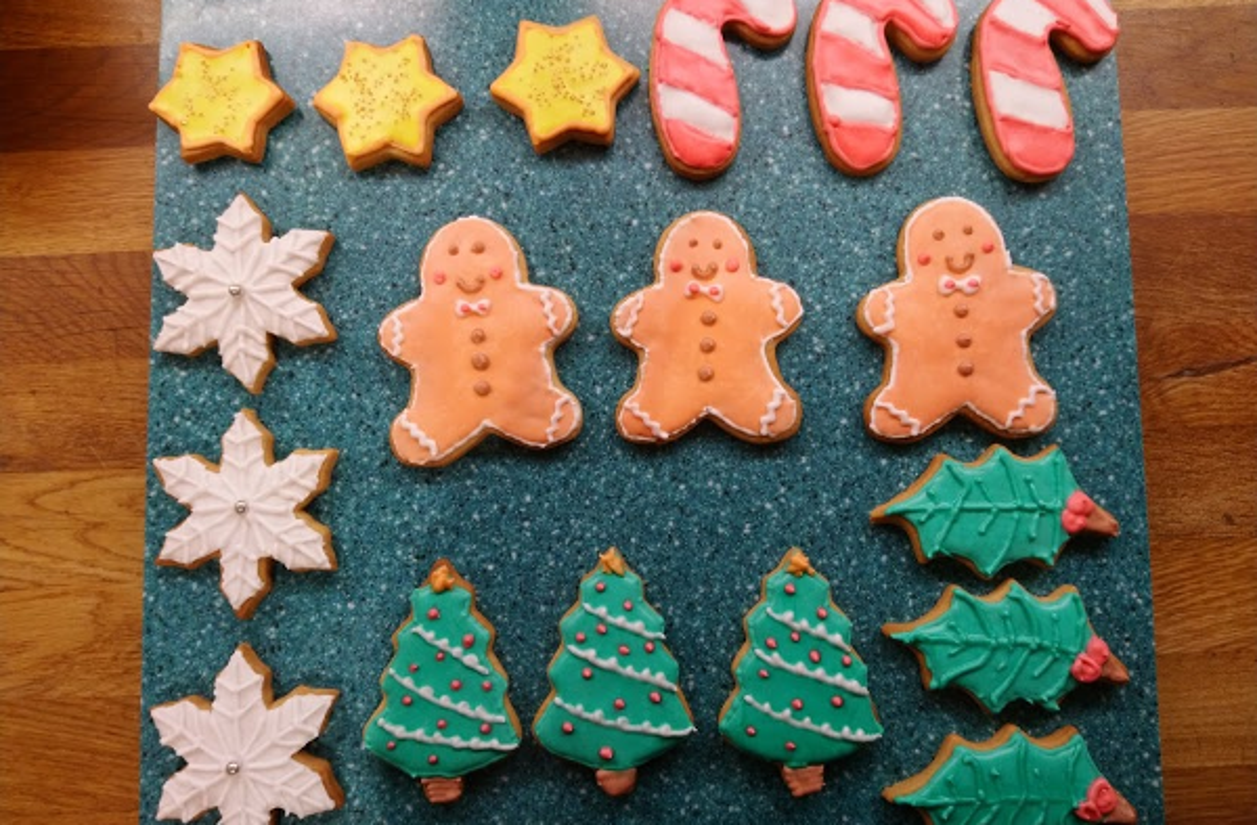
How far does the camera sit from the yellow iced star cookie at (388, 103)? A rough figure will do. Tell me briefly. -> Depth: 479 mm.
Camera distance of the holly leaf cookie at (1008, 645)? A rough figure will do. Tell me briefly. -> Close to 454 mm.
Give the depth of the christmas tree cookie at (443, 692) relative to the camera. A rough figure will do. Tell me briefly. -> The camera is 456 mm from the christmas tree cookie at (443, 692).
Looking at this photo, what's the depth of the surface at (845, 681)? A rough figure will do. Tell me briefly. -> The surface at (845, 681) sits about 453 mm away.
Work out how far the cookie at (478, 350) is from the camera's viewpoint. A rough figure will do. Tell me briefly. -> Roughly 467 mm.
